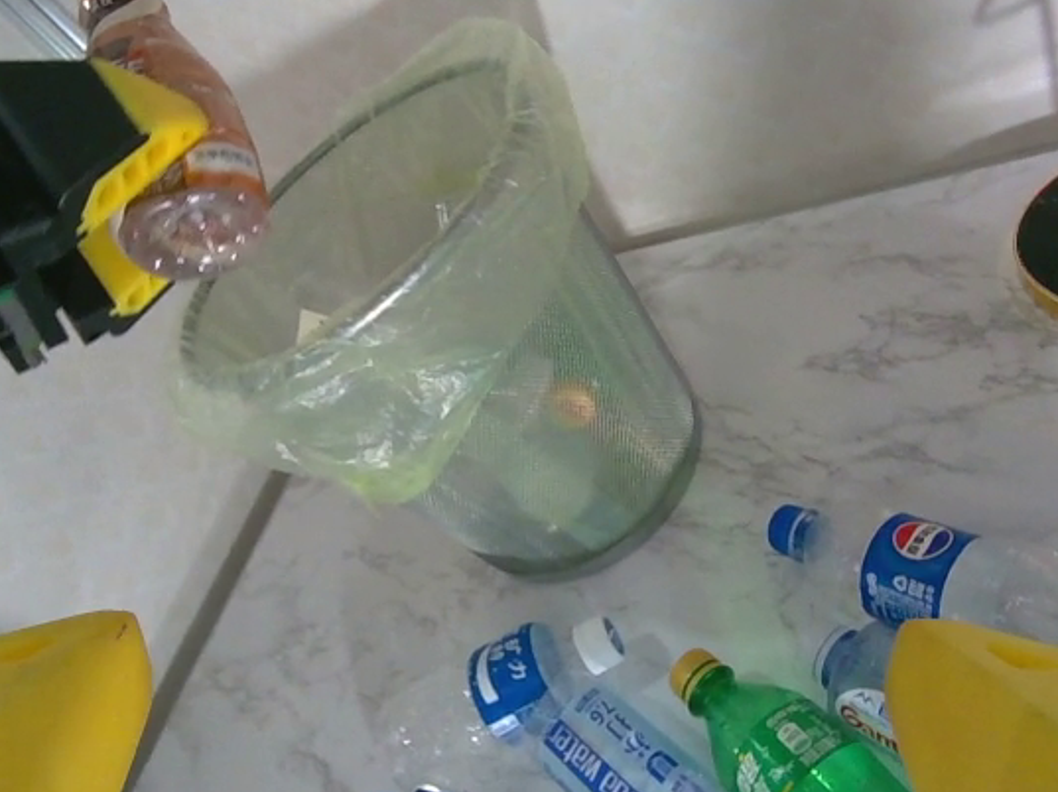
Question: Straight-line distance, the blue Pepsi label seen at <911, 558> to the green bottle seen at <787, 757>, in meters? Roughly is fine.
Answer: 0.11 meters

